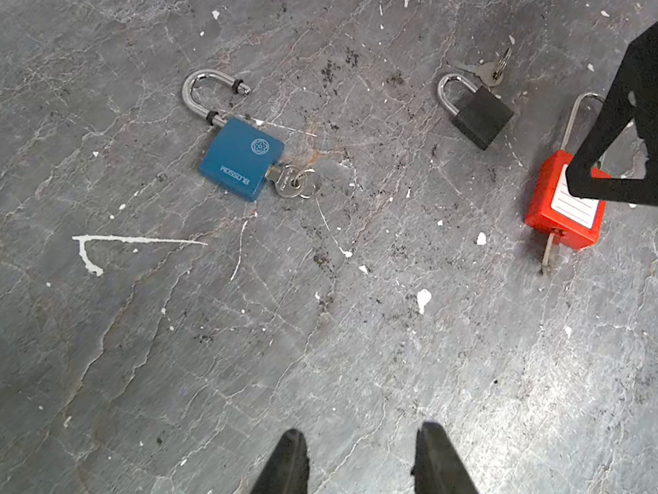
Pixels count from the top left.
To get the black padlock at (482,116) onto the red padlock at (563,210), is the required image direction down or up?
down
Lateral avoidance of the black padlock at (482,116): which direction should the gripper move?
left
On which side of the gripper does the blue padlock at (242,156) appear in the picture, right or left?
left
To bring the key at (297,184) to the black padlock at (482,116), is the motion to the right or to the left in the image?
right
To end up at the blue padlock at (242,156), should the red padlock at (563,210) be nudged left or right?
left
